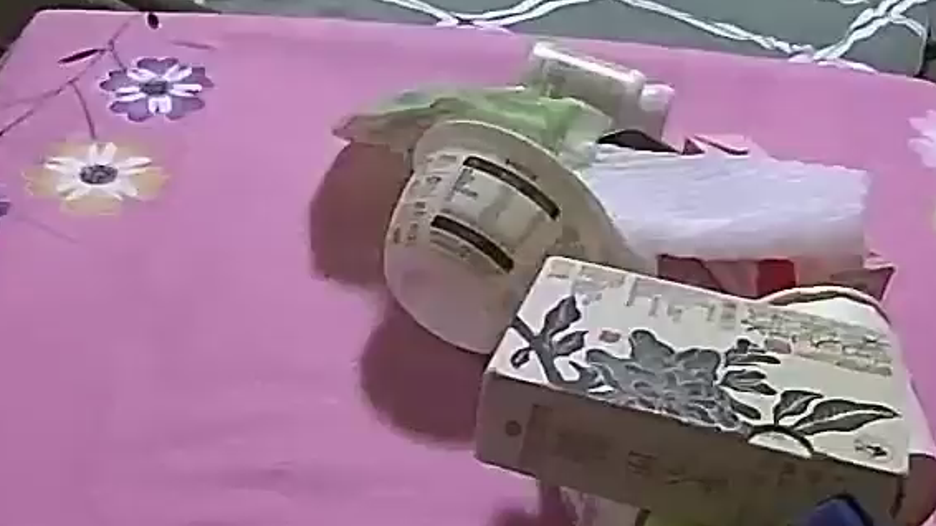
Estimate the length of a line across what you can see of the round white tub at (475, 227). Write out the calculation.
Real span ~ 8.8 cm
Opposite edges: (395, 304), (575, 168)
Apparent span = sqrt((575 - 395)**2 + (304 - 168)**2) = 226 px
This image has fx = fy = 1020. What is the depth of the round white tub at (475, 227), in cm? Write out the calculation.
Distance from the camera = focal length * real span / apparent span = 1020 * 8.8 / 226 = 39.7 cm
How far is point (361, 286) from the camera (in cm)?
43.9
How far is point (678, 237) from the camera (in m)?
0.387
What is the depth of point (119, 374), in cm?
38.2
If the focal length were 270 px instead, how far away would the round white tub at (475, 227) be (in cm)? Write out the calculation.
Distance from the camera = focal length * real span / apparent span = 270 * 8.8 / 226 = 10.5 cm
